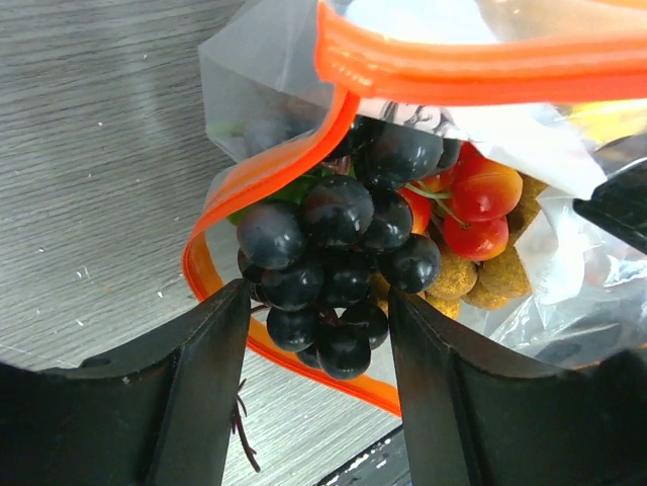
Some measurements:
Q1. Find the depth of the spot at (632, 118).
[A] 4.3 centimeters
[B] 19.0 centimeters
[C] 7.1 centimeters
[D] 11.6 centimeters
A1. C

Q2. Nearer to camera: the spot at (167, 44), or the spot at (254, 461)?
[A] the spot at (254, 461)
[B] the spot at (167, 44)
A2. B

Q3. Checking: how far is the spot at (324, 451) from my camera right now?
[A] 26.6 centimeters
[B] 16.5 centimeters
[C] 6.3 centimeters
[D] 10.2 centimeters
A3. A

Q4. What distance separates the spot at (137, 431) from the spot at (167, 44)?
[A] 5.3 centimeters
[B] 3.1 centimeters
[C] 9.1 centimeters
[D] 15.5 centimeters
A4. D

